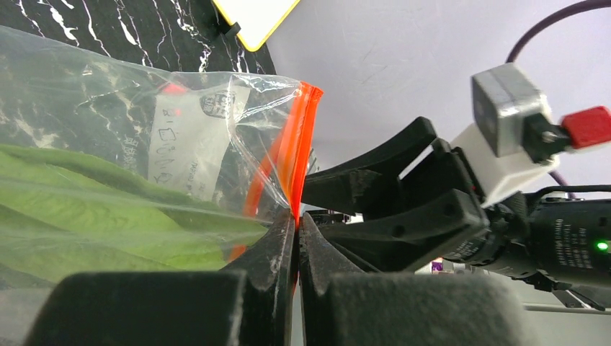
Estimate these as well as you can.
Let me know how far beyond the point at (55, 15) the point at (377, 73) sits along the viewing direction. Use meters. No need to be exact. Return JSON. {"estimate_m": 0.39}
What's the depth of the point at (190, 294) in this frame in meters? No need to be exact. Return JSON. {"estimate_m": 0.03}
How far away from the viewer does the point at (227, 55) sit in meters? No need to be exact. Return JSON. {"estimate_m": 0.53}
If you measured straight from the point at (227, 55) to the point at (539, 91) with a ruler, what would you get in meters? No need to be exact. Return JSON. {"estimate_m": 0.47}
What depth does the camera see the point at (220, 32) at in meters? No need to be exact. Return JSON. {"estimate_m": 0.52}
camera distance: the point at (354, 50) less than the point at (539, 91)? Return JSON. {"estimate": false}
